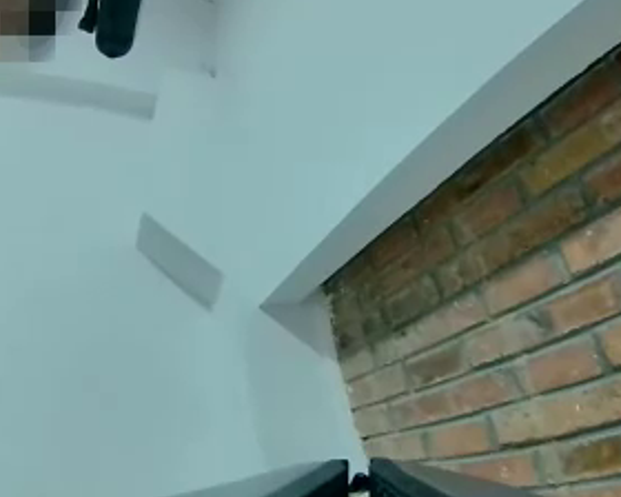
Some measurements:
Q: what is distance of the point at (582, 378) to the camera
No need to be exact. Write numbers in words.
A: twenty-eight centimetres
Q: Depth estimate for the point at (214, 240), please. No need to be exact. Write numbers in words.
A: seventy-three centimetres
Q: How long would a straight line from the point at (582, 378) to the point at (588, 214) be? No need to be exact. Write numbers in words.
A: twenty centimetres
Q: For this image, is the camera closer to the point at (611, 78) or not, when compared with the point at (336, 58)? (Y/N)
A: Y
